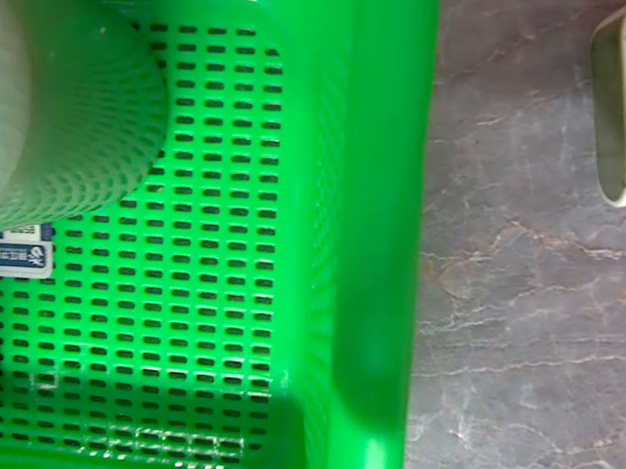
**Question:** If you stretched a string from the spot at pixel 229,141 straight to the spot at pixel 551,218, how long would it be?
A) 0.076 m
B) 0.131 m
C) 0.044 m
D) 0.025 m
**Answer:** B

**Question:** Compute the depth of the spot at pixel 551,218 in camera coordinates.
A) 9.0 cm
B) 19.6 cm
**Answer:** B

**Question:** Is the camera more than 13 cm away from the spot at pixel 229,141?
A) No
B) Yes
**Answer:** B

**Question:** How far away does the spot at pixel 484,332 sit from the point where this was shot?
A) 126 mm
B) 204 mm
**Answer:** B

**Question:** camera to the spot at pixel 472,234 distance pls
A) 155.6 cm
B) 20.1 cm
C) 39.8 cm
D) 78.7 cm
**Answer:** B

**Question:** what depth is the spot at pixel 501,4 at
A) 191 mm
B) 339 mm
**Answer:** A

